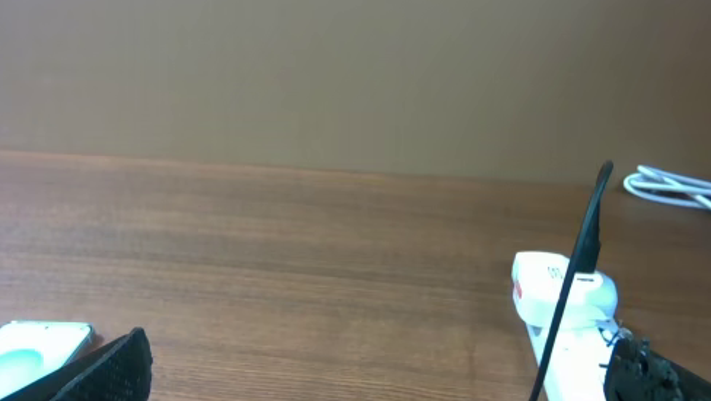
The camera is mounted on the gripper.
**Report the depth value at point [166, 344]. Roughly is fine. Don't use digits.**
three hundred fifty-four millimetres

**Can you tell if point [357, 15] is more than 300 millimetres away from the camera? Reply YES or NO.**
YES

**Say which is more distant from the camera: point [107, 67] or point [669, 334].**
point [107, 67]

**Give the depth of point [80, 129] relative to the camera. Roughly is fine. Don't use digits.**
six hundred fifty-four millimetres

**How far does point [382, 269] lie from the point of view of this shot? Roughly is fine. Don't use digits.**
four hundred forty-four millimetres

